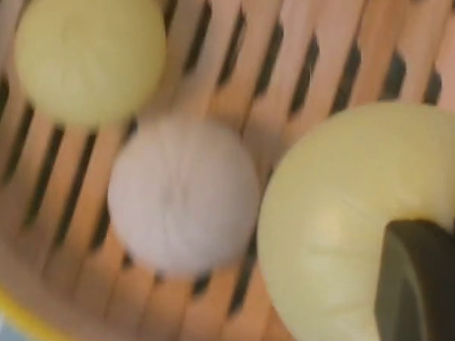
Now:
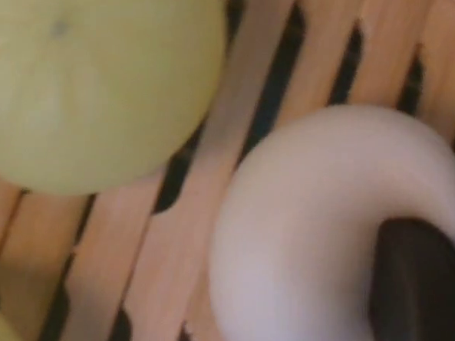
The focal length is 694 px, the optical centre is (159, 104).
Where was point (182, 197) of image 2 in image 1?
out of view
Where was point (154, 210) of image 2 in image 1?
out of view
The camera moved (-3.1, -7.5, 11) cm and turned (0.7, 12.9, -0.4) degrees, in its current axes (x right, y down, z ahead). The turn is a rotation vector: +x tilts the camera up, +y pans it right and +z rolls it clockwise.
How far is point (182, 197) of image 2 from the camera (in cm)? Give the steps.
In image 1: out of view, so can't triangulate
Estimated depth ≈ 13.8 cm
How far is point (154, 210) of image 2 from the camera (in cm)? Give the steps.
In image 1: out of view, so can't triangulate
Estimated depth ≈ 13.9 cm
